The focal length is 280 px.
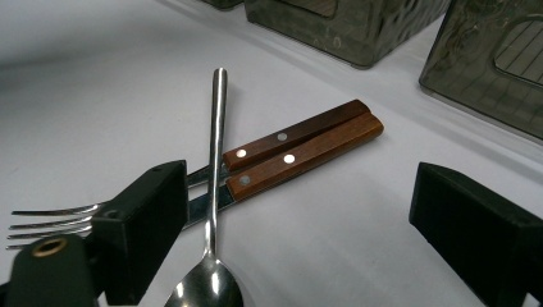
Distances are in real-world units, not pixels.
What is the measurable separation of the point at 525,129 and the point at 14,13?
1.754 ft

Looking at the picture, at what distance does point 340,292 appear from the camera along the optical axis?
0.12m

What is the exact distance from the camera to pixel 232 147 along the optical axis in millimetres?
177

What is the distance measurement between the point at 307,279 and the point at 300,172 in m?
0.06

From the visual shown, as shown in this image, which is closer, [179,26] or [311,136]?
[311,136]

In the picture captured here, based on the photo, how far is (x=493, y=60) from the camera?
15.6 cm

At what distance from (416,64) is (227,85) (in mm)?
151

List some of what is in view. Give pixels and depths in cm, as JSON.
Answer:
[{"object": "fork", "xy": [60, 211], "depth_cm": 15.3}, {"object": "metal spoon", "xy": [211, 192], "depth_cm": 14.8}]

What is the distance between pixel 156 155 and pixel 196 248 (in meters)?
0.07

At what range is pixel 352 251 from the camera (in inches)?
5.09

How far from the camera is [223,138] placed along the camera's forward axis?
0.600 feet

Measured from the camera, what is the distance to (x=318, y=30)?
229mm

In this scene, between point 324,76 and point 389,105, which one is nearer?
point 389,105

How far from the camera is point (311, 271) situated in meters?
0.12

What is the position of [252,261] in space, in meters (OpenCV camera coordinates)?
(-0.009, 0.050, 0.129)

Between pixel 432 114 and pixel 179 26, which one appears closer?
pixel 432 114

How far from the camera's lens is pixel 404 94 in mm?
199

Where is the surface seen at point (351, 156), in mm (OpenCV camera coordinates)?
(48, 2, 166)
